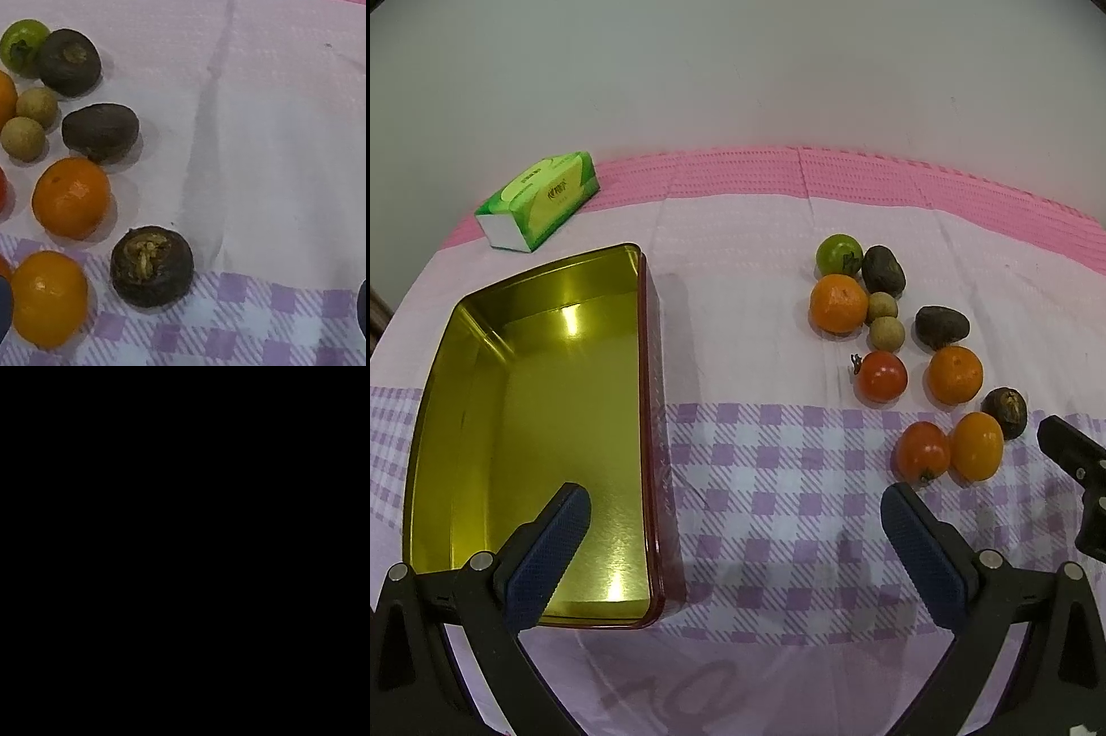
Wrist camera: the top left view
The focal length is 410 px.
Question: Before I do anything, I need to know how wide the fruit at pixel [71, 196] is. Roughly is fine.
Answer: 36 millimeters or so.

